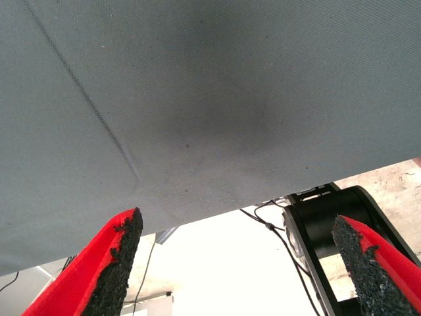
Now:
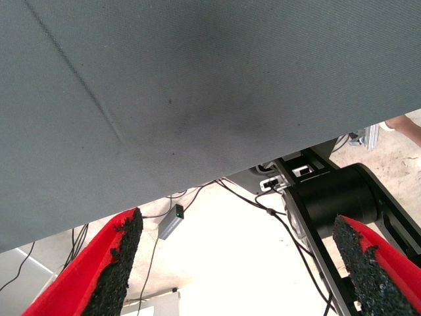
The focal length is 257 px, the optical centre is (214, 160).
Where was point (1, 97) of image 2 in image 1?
[30, 139]
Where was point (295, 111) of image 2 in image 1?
[304, 156]
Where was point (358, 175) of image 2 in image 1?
[357, 198]
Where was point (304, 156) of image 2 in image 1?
hidden
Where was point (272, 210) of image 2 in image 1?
[271, 225]
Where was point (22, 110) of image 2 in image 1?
[47, 150]
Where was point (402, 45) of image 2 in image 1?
[408, 102]
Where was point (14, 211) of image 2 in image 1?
[30, 237]
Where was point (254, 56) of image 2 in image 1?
[269, 109]
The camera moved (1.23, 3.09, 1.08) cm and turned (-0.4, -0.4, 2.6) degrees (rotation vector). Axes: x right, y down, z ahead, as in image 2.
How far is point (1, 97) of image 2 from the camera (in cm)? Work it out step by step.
Same point in image 1: (30, 139)
Lens distortion: small
Corrected for the turn = (30, 139) rotated by (0.4, 0.4, -2.6) degrees = (32, 146)
Disparity in y = 146 - 97 = 49 px
Pixels from centre = 146 - 160 = -14 px
Depth = (focal length × move down - pixels from centre × move ahead) / disparity = (257 × 3.09 - (-14) × 1.08) / 49 = (794.13 - (-15.12)) / 49 = 809.25 / 49 = 16.5 cm
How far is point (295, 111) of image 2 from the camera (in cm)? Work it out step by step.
Same point in image 1: (304, 156)
Lens distortion: small
Corrected for the turn = (304, 156) rotated by (0.4, 0.4, -2.6) degrees = (306, 150)
Disparity in y = 150 - 111 = 39 px
Pixels from centre = 150 - 160 = -10 px
Depth = (focal length × move down - pixels from centre × move ahead) / disparity = (257 × 3.09 - (-10) × 1.08) / 39 = (794.13 - (-10.8)) / 39 = 804.93 / 39 = 20.6 cm
